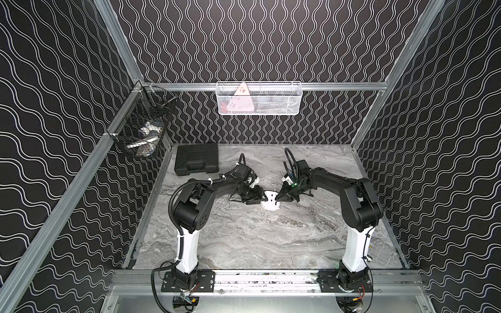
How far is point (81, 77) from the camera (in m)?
0.619
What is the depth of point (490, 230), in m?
0.530
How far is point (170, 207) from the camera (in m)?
0.511
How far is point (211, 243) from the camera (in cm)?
85.6
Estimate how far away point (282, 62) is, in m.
0.898
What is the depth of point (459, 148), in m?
1.088
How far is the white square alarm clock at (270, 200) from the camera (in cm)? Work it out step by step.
Edge pixels: (270, 190), (270, 210)
Physical span ~ 9.7 cm
Span in the image = 210 - 190 = 20 px
Focal length ~ 190 px
Distance = focal length * physical span / span in the image = 190 * 9.7 / 20 = 92.1 cm
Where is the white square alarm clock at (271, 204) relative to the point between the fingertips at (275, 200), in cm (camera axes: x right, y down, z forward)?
-2.0, 1.6, -1.0
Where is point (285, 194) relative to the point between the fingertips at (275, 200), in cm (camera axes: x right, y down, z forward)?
3.1, -4.5, -8.7
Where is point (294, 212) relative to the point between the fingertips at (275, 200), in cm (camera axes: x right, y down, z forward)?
9.1, 5.7, -0.5
